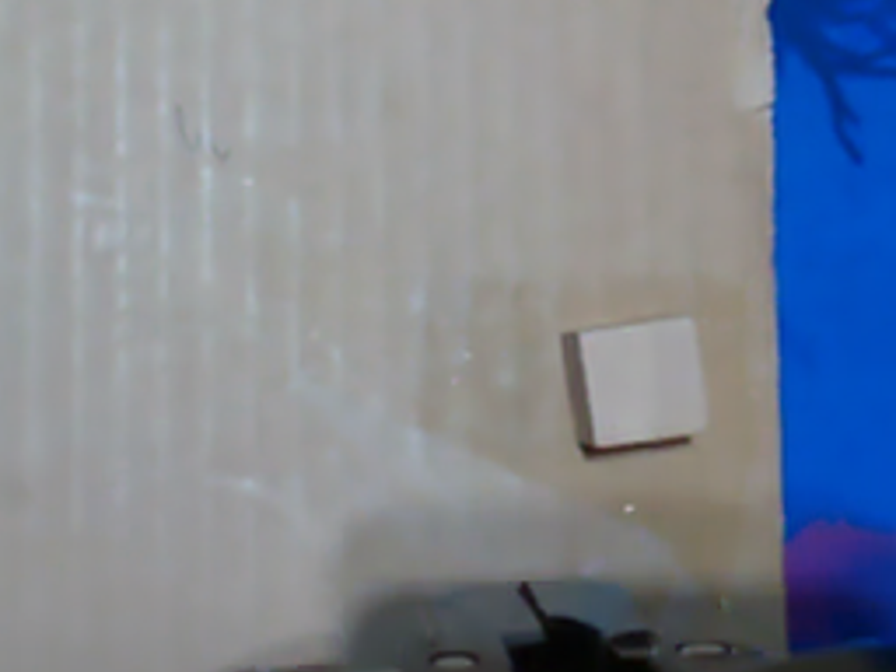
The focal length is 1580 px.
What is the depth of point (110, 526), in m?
0.285
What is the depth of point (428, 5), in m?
0.290
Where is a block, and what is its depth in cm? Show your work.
Position in the image: (635, 362)
Opposite edges: (570, 394), (702, 375)
Apparent span = sqrt((702 - 570)^2 + (394 - 375)^2) = 133 px
Real span ≈ 2.2 cm
Depth = focal length * real span / apparent span = 1580 * 2.2 / 133 = 26.1 cm
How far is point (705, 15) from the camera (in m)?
0.289
